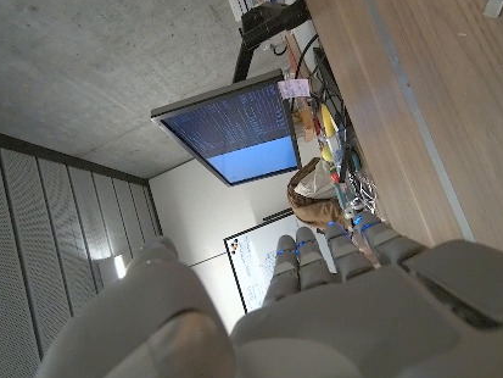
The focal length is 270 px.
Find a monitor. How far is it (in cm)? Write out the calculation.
Location: (230, 124)
Endpoints: (186, 149), (291, 118)
Span in pixels = √((291 − 186)² + (149 − 118)²) = 109 px
Physical span ≈ 36.9 cm
Depth = focal length × physical span ÷ span in pixels = 270 × 36.9 ÷ 109 = 91.4 cm
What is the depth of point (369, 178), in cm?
70.4
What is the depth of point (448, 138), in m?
0.252
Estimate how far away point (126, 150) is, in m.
2.043
